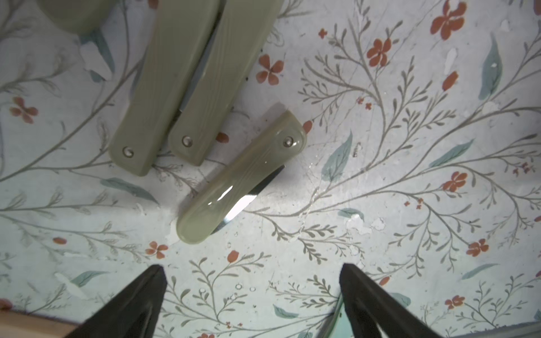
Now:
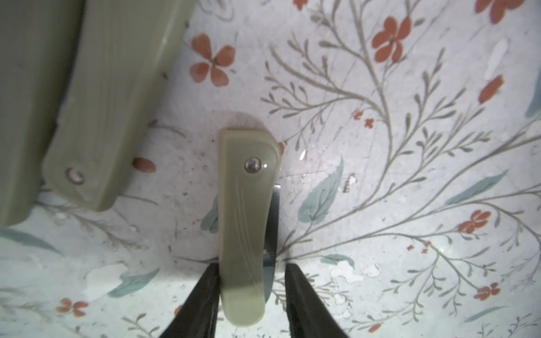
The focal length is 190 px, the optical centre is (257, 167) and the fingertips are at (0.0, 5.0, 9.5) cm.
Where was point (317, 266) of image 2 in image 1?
[335, 219]
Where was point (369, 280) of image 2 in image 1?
[376, 233]
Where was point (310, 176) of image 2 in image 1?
[329, 144]
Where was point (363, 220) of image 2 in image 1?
[368, 179]
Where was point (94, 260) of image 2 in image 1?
[179, 209]
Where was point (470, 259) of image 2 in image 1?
[457, 215]
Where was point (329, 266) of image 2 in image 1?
[344, 219]
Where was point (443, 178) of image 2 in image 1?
[425, 146]
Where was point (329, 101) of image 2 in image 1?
[341, 92]
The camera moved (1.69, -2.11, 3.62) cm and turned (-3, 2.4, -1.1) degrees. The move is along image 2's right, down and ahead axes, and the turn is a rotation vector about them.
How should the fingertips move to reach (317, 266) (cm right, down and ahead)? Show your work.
In image 1: (335, 219)
Lens distortion: small
Without the rotation = (335, 219) rotated by (3, -2.4, 1.1) degrees = (324, 209)
Parallax in y = 209 − 266 = -57 px
Pixels from centre = 209 − 167 = 42 px
Depth = (focal length × move down − pixels from centre × move ahead) / parallax = (190 × (-2.11) − 42 × 3.62) / (-57) = (-400.9 − 152.04) / (-57) = -552.94 / (-57) = 9.7 cm
Right of the camera ≈ 3.1 cm
Down from the camera ≈ 4.8 cm
Offset = (right, down, depth) − fingertips = (3.1, 4.8, 9.7) − (0.0, 5.0, 9.5) = (3.1, -0.2, 0.2) cm
Is that point where the fingertips would close? maybe
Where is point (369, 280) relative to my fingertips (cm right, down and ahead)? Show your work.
In image 1: (376, 233)
Lens distortion: small
Without the rotation = (376, 233) rotated by (3, -2.4, 1.1) degrees = (362, 223)
Parallax in y = 223 − 280 = -57 px
Pixels from centre = 223 − 167 = 56 px
Depth = (focal length × move down − pixels from centre × move ahead) / parallax = (190 × (-2.11) − 56 × 3.62) / (-57) = (-400.9 − 202.72) / (-57) = -603.62 / (-57) = 10.6 cm
Right of the camera ≈ 6.3 cm
Down from the camera ≈ 5.9 cm
Offset = (right, down, depth) − fingertips = (6.3, 5.9, 10.6) − (0.0, 5.0, 9.5) = (6.3, 0.9, 1.1) cm
Is that point where the fingertips would close? no
